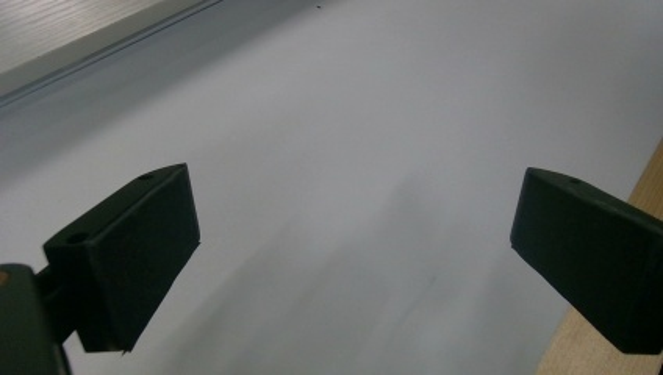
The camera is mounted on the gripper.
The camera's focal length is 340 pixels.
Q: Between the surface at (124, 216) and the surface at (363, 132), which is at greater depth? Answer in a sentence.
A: The more distant is the surface at (363, 132).
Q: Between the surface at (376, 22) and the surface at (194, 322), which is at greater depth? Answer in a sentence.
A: The more distant is the surface at (376, 22).
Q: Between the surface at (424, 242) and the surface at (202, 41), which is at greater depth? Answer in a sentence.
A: The more distant is the surface at (202, 41).
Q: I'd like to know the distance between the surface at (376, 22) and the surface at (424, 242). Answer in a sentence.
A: It's about 14.5 cm.
